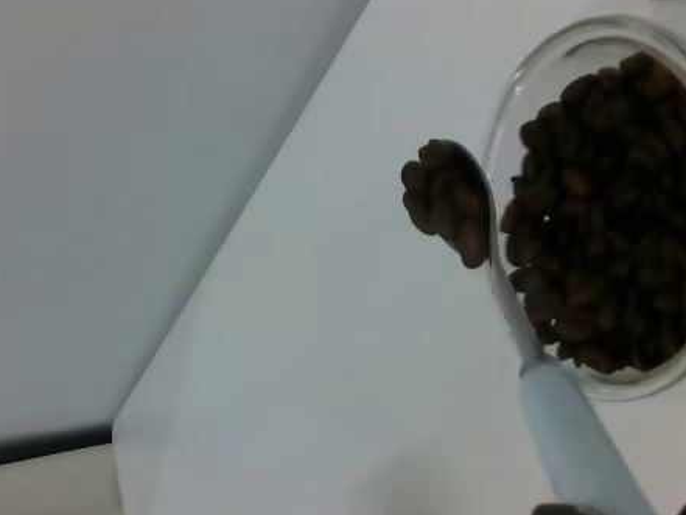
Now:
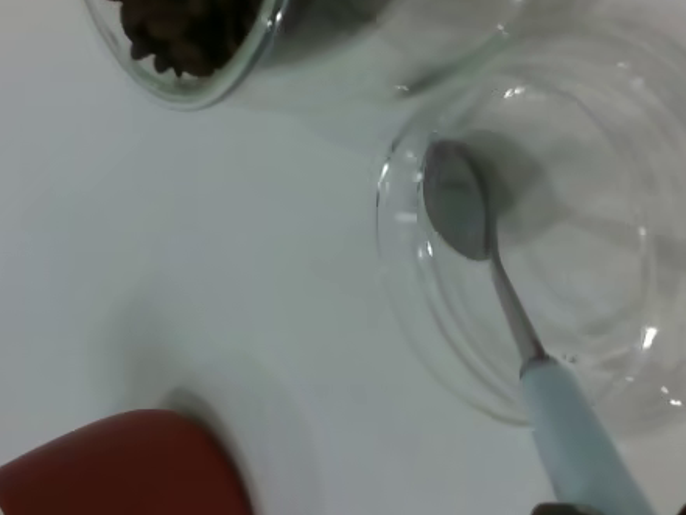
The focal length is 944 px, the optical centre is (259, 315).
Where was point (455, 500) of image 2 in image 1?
out of view
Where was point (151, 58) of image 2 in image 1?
[555, 346]
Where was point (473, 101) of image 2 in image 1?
out of view
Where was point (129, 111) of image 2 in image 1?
[435, 306]
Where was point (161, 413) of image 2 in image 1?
out of view
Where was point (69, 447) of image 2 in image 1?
out of view
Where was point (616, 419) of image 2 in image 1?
out of view
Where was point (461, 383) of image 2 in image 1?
out of view
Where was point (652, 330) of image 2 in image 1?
out of view
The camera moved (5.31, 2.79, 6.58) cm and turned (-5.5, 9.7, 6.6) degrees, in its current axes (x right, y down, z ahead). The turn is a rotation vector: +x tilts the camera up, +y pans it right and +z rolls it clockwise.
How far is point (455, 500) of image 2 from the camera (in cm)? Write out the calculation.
Match in image 1: out of view, so can't triangulate
Depth by eye ≈ 25.7 cm
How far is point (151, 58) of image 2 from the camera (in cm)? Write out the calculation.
Match in image 1: (555, 346)
Lens distortion: small
With the camera's turn undone = (555, 346) rotated by (5.5, -9.7, -6.6) degrees = (384, 232)
Disparity in x = 384 - 151 = 233 px
Pixels from centre = 384 - 259 = 125 px
Depth = (focal length * move right - pixels from centre * move ahead) / disparity = (944 * 5.31 - 125 * 6.58) / 233 = (5012.64 - 822.5) / 233 = 4190.14 / 233 = 18.0 cm
